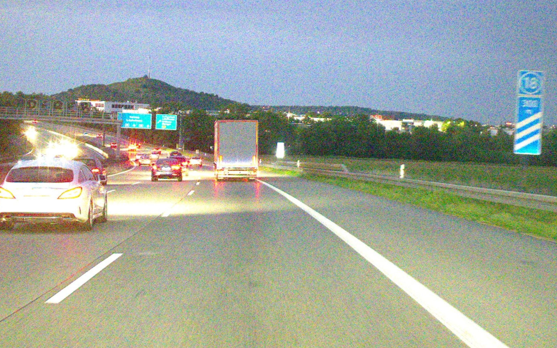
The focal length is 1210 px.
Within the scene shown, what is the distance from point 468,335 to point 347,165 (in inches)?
2413

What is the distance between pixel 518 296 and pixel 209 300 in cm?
341

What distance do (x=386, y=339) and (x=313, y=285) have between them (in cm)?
418

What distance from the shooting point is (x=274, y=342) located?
10.1m

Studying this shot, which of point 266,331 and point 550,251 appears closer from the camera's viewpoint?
point 266,331

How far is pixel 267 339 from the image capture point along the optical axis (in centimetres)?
1002

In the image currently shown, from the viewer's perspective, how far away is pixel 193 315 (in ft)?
38.2

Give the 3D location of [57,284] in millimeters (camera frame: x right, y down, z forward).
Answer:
(-2618, 1301, 14332)

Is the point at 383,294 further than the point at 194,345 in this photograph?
Yes

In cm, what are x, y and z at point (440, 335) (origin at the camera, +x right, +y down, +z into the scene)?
(137, 136, 1024)

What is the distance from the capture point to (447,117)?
104 ft

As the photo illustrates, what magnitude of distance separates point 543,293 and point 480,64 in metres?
18.5

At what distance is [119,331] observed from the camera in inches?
411

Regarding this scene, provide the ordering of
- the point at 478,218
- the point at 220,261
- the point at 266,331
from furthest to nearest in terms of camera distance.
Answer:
the point at 478,218 > the point at 220,261 > the point at 266,331

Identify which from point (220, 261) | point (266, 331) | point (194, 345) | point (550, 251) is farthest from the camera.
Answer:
point (550, 251)

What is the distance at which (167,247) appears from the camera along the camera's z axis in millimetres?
20036

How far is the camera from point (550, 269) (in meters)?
16.6

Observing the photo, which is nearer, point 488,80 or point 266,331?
point 266,331

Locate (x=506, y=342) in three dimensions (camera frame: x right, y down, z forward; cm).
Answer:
(189, 138, 1001)

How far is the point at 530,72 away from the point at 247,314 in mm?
21227

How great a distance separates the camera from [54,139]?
866 inches

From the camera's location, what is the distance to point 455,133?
3195 centimetres

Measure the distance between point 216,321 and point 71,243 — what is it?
32.9 ft
